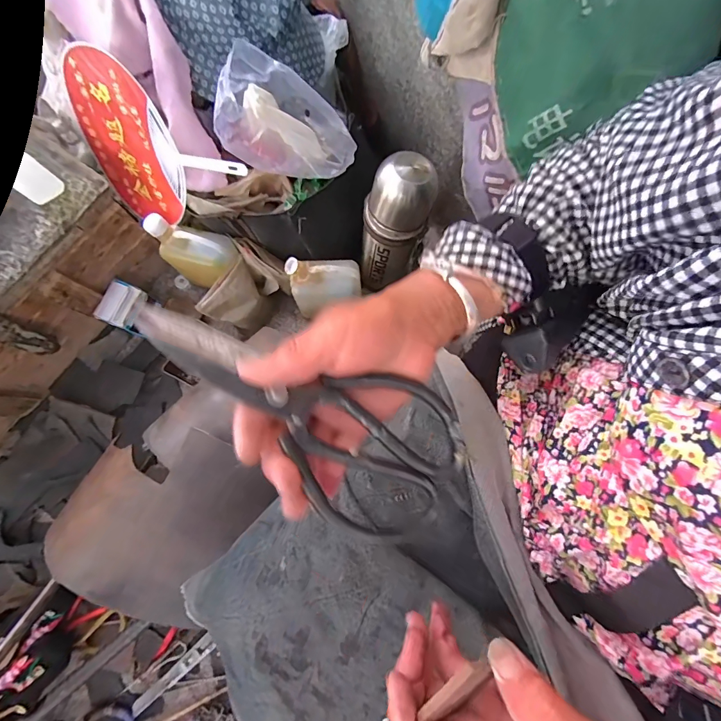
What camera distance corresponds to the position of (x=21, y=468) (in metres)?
0.61

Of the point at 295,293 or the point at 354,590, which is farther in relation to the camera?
the point at 295,293

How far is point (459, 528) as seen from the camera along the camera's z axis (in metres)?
0.28

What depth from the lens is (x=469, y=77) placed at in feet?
1.52

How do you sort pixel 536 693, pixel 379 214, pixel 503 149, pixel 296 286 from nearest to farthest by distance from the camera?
pixel 536 693 → pixel 503 149 → pixel 379 214 → pixel 296 286

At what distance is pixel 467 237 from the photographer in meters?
0.23

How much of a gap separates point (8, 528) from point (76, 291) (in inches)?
15.60

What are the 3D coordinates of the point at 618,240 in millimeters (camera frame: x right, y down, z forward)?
(143, -66, 206)

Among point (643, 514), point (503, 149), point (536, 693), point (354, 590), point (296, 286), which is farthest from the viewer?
point (296, 286)

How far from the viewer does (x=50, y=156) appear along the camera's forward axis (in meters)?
0.50

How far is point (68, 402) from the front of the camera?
24.35 inches

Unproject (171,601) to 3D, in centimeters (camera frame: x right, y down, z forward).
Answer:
(-22.5, 28.7, 44.2)

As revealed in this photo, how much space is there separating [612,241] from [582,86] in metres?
0.25

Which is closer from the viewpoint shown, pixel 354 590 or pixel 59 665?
pixel 354 590

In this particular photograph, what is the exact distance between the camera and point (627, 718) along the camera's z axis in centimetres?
25.2

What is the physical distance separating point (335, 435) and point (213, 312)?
0.46 m

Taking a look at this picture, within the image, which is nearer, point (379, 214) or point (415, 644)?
point (415, 644)

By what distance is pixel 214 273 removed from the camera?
61.3cm

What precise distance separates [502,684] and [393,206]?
0.48 m

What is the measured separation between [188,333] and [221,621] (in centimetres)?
23.5

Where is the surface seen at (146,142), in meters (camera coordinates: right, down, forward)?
(-0.284, -0.290, 0.491)

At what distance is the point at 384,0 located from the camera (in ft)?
1.72

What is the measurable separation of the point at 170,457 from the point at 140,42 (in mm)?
519
